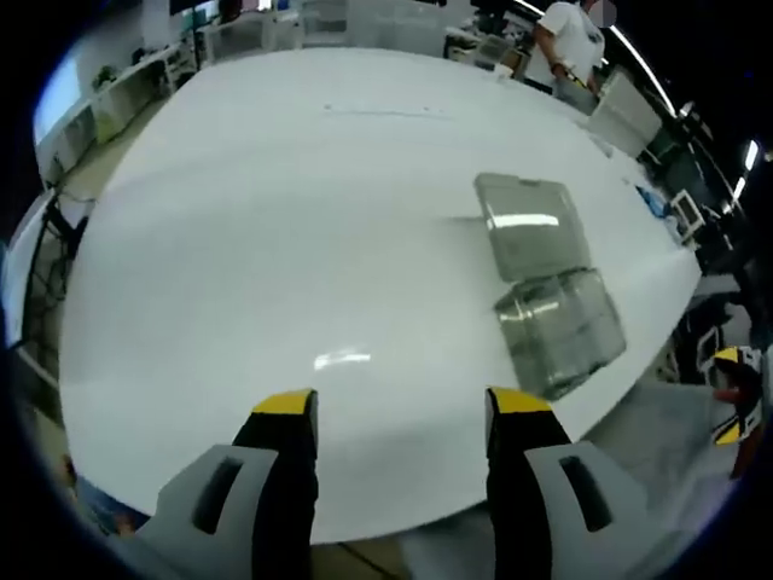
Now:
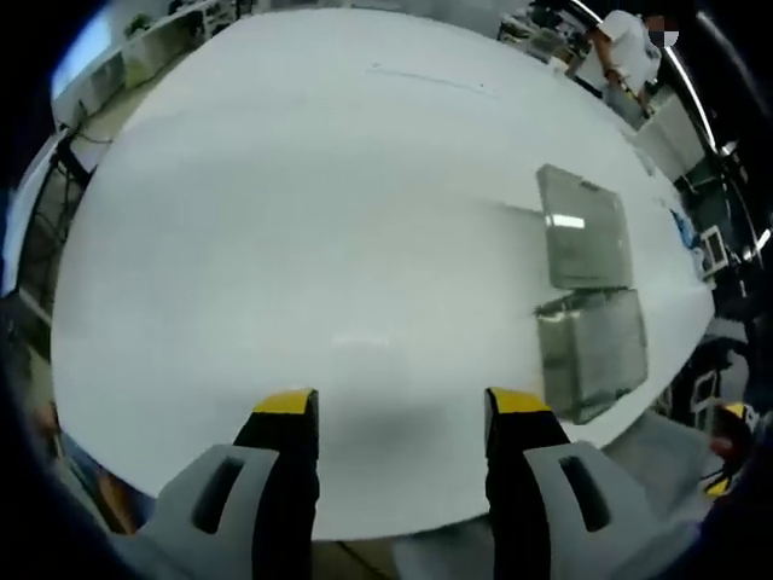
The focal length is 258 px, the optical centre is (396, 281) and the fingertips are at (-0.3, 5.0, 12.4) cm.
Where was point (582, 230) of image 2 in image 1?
[528, 225]
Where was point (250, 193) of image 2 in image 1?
[230, 240]
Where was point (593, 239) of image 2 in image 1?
[540, 231]
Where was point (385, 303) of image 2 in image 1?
[356, 322]
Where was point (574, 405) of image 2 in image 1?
[548, 385]
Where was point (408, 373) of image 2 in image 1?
[385, 380]
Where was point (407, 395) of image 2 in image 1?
[387, 399]
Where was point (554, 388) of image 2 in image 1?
[525, 372]
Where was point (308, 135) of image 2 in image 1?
[274, 182]
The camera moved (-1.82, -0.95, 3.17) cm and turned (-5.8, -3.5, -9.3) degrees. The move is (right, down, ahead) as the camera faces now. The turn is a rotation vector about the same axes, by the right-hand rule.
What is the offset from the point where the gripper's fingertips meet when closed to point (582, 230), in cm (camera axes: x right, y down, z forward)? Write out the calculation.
Same point in image 1: (528, 225)
Lens distortion: too large to triangulate
Depth ~ 20.7 cm
Right of the camera ~ 18.9 cm
Down from the camera ~ -5.2 cm
Offset = (right, down, depth) - fingertips = (18.9, -5.2, 20.7) - (-0.3, 5.0, 12.4) = (19.2, -10.2, 8.3) cm
Would the fingertips close on that exact spot? no
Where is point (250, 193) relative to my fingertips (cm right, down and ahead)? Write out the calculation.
Same point in image 1: (230, 240)
Lens distortion: too large to triangulate
Depth ~ 20.2 cm
Right of the camera ~ -13.5 cm
Down from the camera ~ -8.1 cm
Offset = (right, down, depth) - fingertips = (-13.5, -8.1, 20.2) - (-0.3, 5.0, 12.4) = (-13.2, -13.1, 7.8) cm
Would the fingertips close on that exact spot? no
